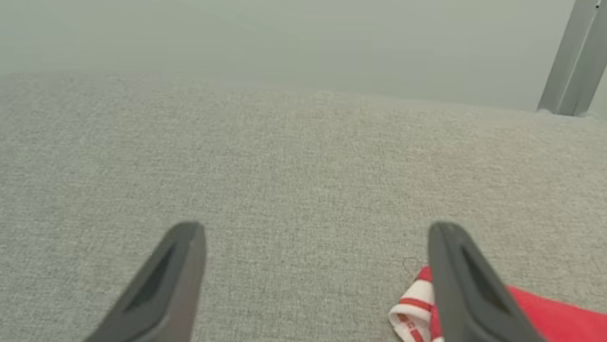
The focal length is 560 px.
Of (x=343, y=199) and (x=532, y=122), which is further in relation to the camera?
(x=532, y=122)

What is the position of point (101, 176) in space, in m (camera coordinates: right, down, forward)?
(-0.120, 0.003, 0.328)

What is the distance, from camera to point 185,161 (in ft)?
1.135

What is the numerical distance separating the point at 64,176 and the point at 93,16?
20.11 inches

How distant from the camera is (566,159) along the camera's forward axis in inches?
15.47

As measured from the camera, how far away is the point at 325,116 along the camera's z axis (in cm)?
42.6

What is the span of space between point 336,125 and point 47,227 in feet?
0.690

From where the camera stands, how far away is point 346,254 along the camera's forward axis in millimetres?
281

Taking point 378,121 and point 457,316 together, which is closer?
point 457,316

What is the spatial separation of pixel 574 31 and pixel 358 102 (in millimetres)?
461

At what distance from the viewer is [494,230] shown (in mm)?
308

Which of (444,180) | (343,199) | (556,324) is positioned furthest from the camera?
(444,180)

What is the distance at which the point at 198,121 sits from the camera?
39.7 cm

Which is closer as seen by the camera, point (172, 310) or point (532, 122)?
point (172, 310)

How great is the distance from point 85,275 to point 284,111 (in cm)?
21.4

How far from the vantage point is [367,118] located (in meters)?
0.431

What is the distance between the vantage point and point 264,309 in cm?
24.6

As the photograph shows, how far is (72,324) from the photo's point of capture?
0.763 ft

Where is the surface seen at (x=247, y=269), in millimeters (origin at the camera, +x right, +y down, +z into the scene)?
(-27, 48, 267)

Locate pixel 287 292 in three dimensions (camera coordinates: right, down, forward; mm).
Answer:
(-7, 56, 256)

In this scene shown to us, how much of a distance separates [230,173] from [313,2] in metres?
0.472

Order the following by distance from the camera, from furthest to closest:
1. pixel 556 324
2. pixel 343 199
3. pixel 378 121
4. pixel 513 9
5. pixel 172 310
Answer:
1. pixel 513 9
2. pixel 378 121
3. pixel 343 199
4. pixel 556 324
5. pixel 172 310

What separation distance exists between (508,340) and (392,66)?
0.744 metres
